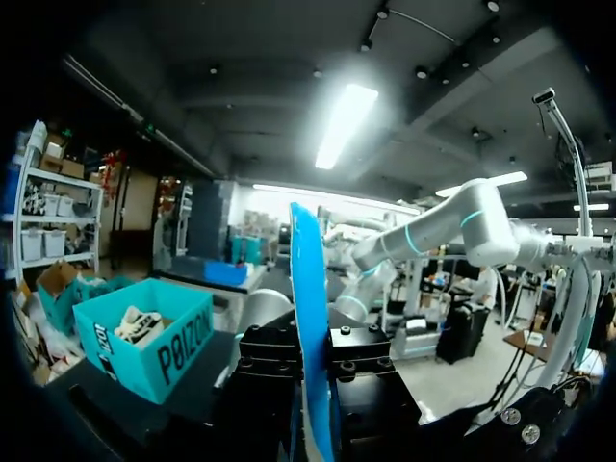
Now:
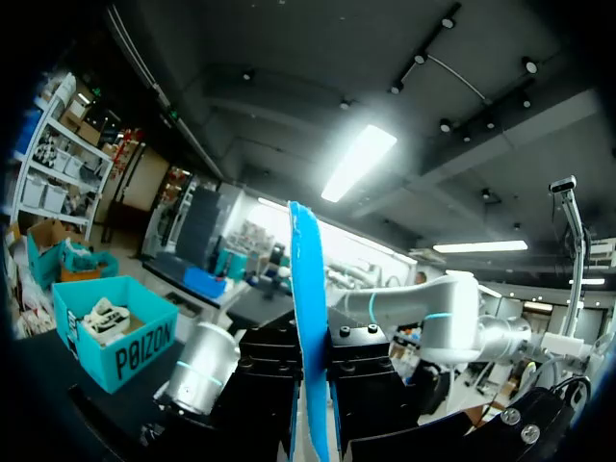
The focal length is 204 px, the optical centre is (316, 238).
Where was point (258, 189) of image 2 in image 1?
[250, 177]
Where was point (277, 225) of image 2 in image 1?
[278, 207]
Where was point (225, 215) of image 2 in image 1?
[229, 204]
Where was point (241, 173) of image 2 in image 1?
[230, 166]
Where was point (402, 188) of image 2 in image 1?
[392, 140]
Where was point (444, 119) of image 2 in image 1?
[419, 67]
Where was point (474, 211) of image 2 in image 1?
[468, 151]
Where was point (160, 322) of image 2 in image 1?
[197, 310]
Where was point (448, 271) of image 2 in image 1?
hidden
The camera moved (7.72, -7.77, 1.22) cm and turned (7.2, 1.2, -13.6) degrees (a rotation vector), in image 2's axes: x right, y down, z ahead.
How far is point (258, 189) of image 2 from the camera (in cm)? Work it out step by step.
Same point in image 1: (250, 177)
Lens distortion: small
Corrected for the turn = (250, 177) rotated by (-7.2, -1.2, 13.6) degrees = (260, 190)
Shift in x = 260 - 258 = 2 px, too small to triangulate
Depth ≈ 623.2 cm
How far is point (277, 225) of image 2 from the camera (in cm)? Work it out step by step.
Same point in image 1: (278, 207)
Lens distortion: small
Corrected for the turn = (278, 207) rotated by (-7.2, -1.2, 13.6) degrees = (279, 224)
Shift in x = 279 - 277 = 2 px, too small to triangulate
Depth ≈ 662.4 cm
